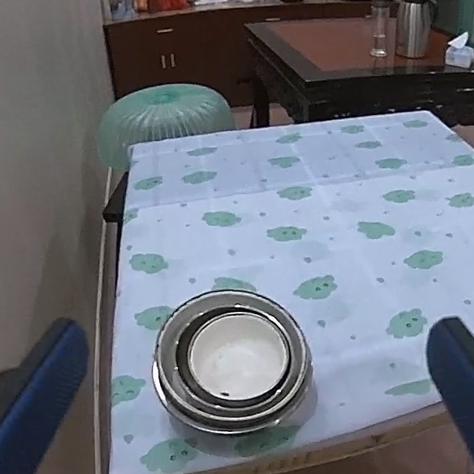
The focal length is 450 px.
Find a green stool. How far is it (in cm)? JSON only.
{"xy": [166, 123], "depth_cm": 164.7}
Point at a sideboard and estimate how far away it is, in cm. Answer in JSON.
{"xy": [194, 42], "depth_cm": 305.4}
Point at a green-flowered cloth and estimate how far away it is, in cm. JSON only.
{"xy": [364, 241], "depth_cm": 74.7}
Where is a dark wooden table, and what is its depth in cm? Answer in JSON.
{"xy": [386, 68], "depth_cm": 147.8}
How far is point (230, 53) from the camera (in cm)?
315.9
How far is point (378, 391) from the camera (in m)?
0.500
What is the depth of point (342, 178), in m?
0.916
